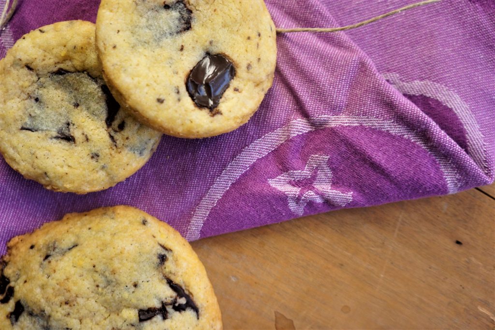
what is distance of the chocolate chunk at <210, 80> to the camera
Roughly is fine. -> around 22 centimetres
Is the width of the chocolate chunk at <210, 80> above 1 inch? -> no
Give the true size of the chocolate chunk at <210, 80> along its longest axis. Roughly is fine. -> around 2 centimetres
